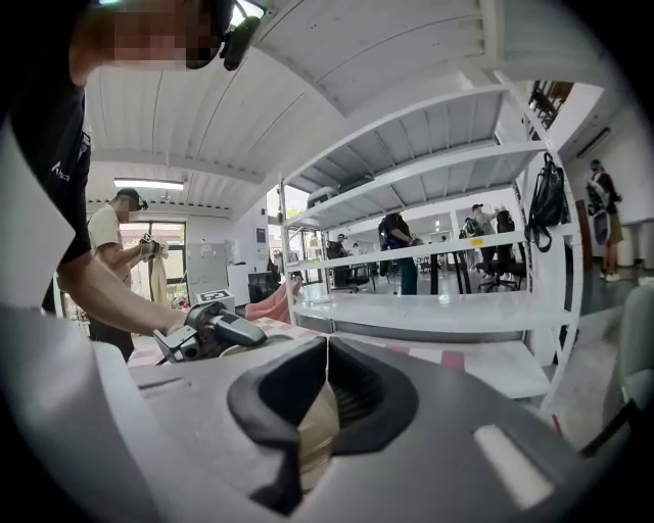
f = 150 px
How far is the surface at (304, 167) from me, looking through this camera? 1.3 m.
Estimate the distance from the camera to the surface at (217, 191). 3.1 m.
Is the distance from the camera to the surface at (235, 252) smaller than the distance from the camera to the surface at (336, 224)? No.
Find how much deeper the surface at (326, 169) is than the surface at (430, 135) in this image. 0.5 m.
